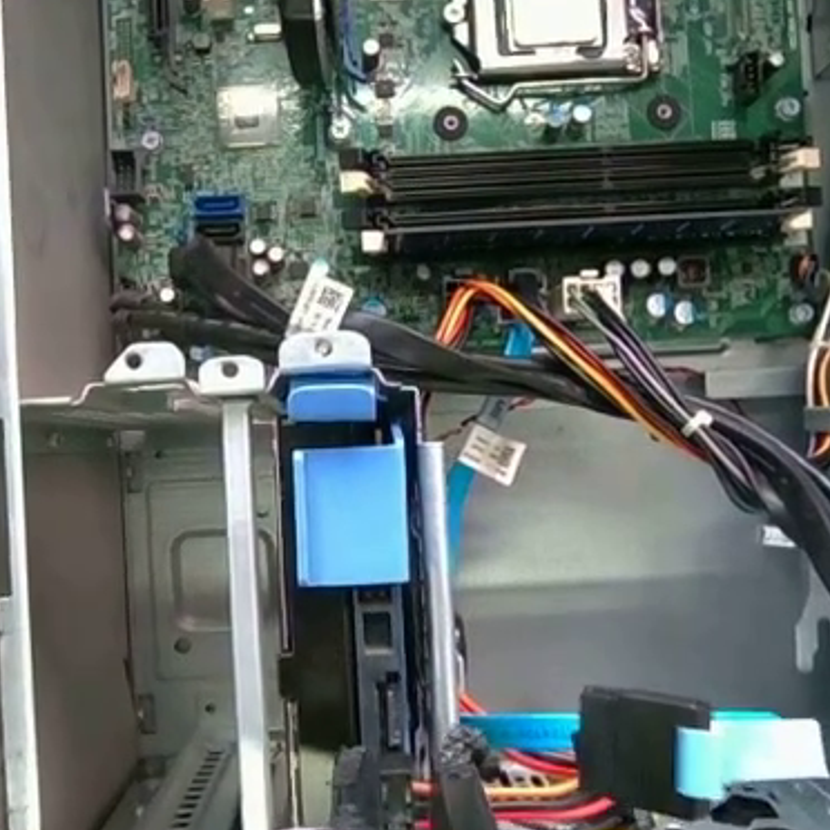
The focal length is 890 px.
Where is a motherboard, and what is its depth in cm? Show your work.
Position in the image: (413, 94)
Edge pixels: (110, 121), (804, 121)
Size in the image = 804 - 110 = 694 px
True size: about 24.2 cm
Depth = focal length * true size / size in the image = 890 * 24.2 / 694 = 31.0 cm
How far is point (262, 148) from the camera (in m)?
0.307
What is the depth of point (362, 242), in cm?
30.5
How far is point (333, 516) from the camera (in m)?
0.166
